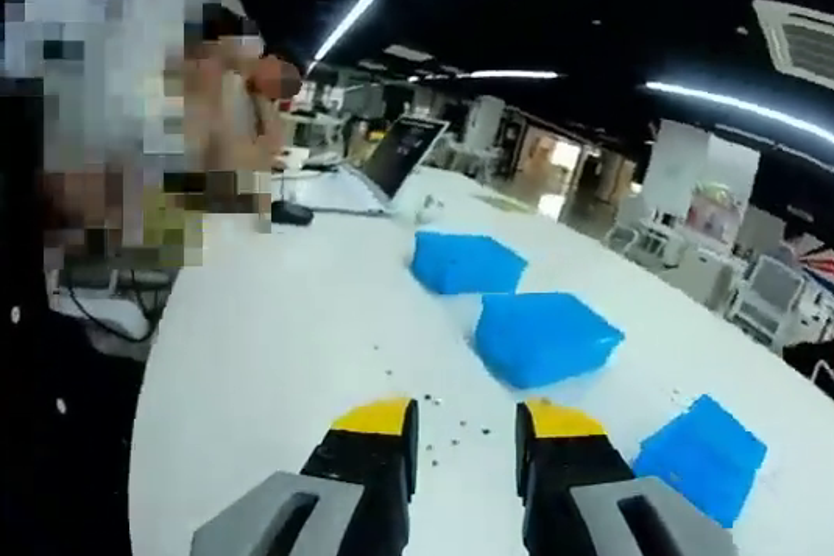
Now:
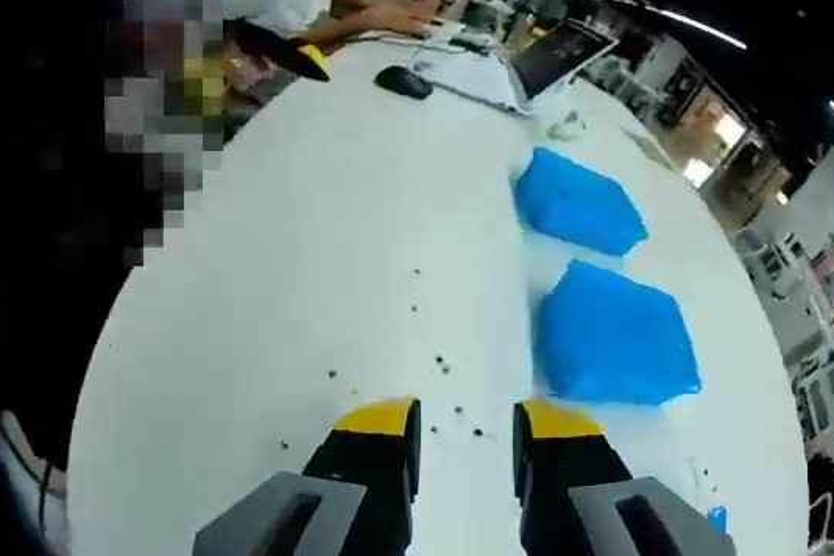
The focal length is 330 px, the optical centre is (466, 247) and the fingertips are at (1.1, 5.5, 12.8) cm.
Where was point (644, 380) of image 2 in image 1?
[579, 352]
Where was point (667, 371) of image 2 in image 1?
[593, 340]
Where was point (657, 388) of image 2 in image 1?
[592, 353]
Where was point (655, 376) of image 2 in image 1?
[585, 346]
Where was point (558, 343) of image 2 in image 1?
[502, 354]
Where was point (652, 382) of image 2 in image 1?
[585, 351]
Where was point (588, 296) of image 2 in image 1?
[506, 315]
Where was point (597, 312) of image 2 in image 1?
[519, 323]
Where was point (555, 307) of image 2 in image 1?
[486, 332]
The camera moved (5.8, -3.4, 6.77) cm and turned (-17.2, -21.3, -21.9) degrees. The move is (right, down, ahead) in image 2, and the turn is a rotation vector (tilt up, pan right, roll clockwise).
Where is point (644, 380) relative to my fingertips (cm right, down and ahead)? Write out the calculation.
Same point in image 1: (579, 352)
Lens distortion: too large to triangulate
Depth ~ 22.9 cm
Right of the camera ~ 14.8 cm
Down from the camera ~ 11.1 cm
Offset = (right, down, depth) - fingertips = (14.8, 11.1, 22.9) - (1.1, 5.5, 12.8) = (13.7, 5.6, 10.1) cm
Between the fingers? no
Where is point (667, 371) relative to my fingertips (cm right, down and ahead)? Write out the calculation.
Same point in image 1: (593, 340)
Lens distortion: too large to triangulate
Depth ~ 24.7 cm
Right of the camera ~ 18.5 cm
Down from the camera ~ 11.5 cm
Offset = (right, down, depth) - fingertips = (18.5, 11.5, 24.7) - (1.1, 5.5, 12.8) = (17.4, 6.0, 11.9) cm
Between the fingers? no
